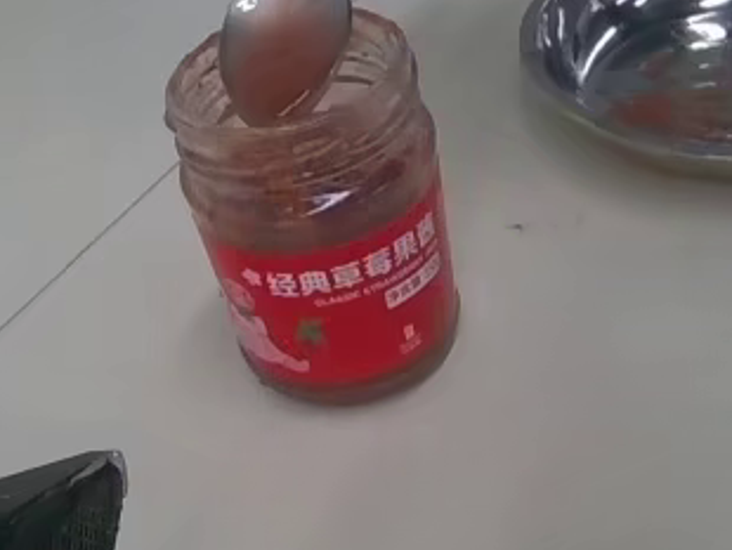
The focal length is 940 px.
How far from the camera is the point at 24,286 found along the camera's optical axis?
0.981 feet

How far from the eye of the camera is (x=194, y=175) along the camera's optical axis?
0.196 metres

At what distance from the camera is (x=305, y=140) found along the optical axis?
191mm

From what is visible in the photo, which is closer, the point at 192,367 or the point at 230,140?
the point at 230,140

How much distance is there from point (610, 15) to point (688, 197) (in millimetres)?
87

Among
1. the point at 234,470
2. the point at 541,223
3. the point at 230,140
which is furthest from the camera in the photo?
the point at 541,223

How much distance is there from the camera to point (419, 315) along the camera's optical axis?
0.221 m

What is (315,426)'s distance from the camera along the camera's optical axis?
0.233 meters

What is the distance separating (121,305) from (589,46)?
17.6 cm

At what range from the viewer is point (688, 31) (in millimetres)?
329

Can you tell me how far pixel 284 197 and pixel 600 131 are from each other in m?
0.121

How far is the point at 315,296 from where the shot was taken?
20.5 cm

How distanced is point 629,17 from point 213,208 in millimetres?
198

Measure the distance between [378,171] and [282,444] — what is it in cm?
7.5

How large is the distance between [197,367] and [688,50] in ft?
0.642

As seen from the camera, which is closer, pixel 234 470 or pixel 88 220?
pixel 234 470

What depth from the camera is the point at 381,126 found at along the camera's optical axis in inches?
7.70

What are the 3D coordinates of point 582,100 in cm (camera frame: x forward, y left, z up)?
(30.8, -6.9, 5.5)

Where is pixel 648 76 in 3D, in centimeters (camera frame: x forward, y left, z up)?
(31.7, -9.2, 6.4)

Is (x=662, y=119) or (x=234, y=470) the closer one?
(x=234, y=470)

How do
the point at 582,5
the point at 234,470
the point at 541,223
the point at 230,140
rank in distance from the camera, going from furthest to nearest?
1. the point at 582,5
2. the point at 541,223
3. the point at 234,470
4. the point at 230,140

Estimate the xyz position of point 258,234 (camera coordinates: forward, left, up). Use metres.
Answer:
(0.193, 0.022, 0.008)

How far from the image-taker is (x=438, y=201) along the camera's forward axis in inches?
8.41
